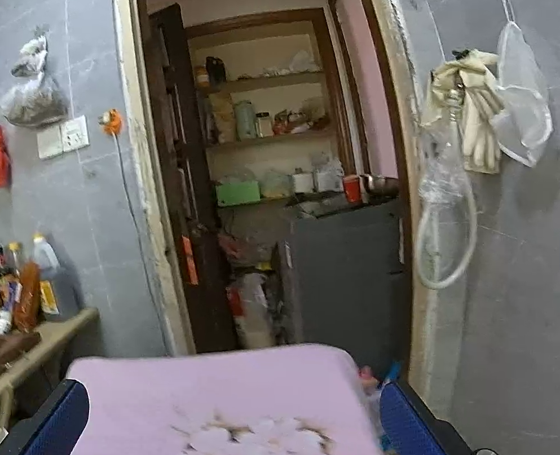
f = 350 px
Input: For this image, determine the depth of the spot at pixel 205,299.
(A) 0.65 meters
(B) 1.62 meters
(C) 1.02 meters
(D) 2.56 meters
Output: (B) 1.62 meters
Input: For this image, determine the depth of the spot at pixel 220,270.
(A) 1.17 meters
(B) 1.71 meters
(C) 0.55 meters
(D) 0.80 meters
Output: (B) 1.71 meters
Input: For this image, determine the depth of the spot at pixel 494,342.
(A) 0.71 meters
(B) 1.03 meters
Output: (A) 0.71 meters
Input: For this image, determine the depth of the spot at pixel 248,60.
(A) 9.42 meters
(B) 0.98 meters
(C) 2.08 meters
(D) 4.43 meters
Output: (C) 2.08 meters
Input: For this image, determine the depth of the spot at pixel 365,343.
(A) 2.68 meters
(B) 1.31 meters
(C) 0.64 meters
(D) 5.49 meters
Output: (B) 1.31 meters
Input: For this image, determine the depth of the spot at pixel 127,416.
(A) 0.40 meters
(B) 0.24 meters
(C) 0.67 meters
Output: (A) 0.40 meters
Input: Between the spot at pixel 494,342 and the spot at pixel 248,60, how far is it?
(A) 3.37 meters
(B) 2.06 meters
Output: (B) 2.06 meters
Input: how far away is the spot at pixel 85,340 from the camera in this shot
(A) 0.34 meters
(B) 0.89 meters
(C) 0.55 meters
Output: (B) 0.89 meters
